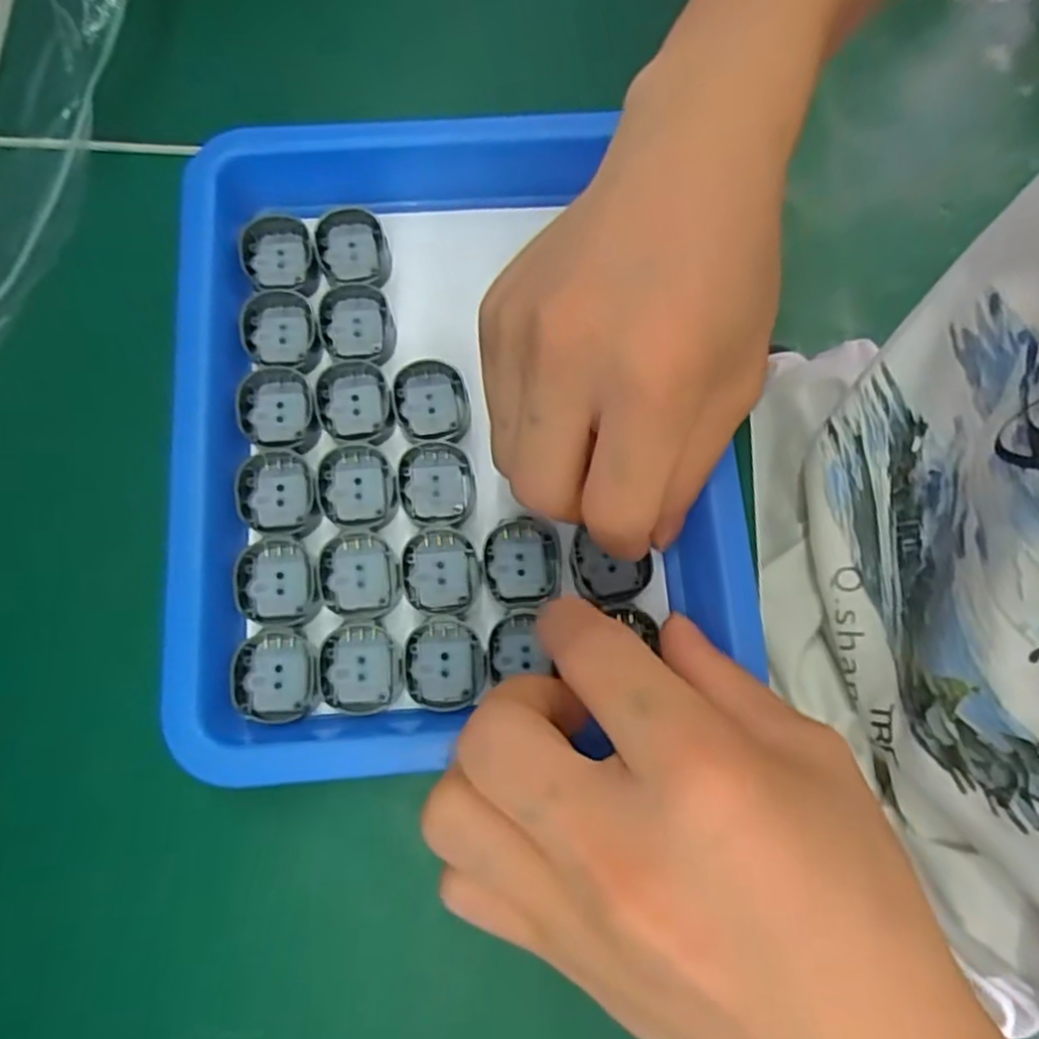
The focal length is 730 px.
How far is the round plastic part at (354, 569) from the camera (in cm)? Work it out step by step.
Edge pixels: (359, 533), (359, 616)
Physical size: about 2.7 cm
Size in pixels = 616 - 533 = 83 px
Distance from the camera = focal length * physical size / size in pixels = 730 * 2.7 / 83 = 23.7 cm
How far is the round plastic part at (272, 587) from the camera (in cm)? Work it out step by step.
Edge pixels: (281, 538), (281, 624)
Physical size: about 2.7 cm
Size in pixels = 624 - 538 = 86 px
Distance from the camera = focal length * physical size / size in pixels = 730 * 2.7 / 86 = 22.9 cm
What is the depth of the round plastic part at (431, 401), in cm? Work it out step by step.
Edge pixels: (431, 360), (431, 440)
Physical size: about 2.7 cm
Size in pixels = 440 - 360 = 80 px
Distance from the camera = focal length * physical size / size in pixels = 730 * 2.7 / 80 = 24.6 cm
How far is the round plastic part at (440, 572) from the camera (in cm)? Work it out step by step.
Edge pixels: (440, 530), (440, 613)
Physical size: about 2.7 cm
Size in pixels = 613 - 530 = 83 px
Distance from the camera = focal length * physical size / size in pixels = 730 * 2.7 / 83 = 23.7 cm
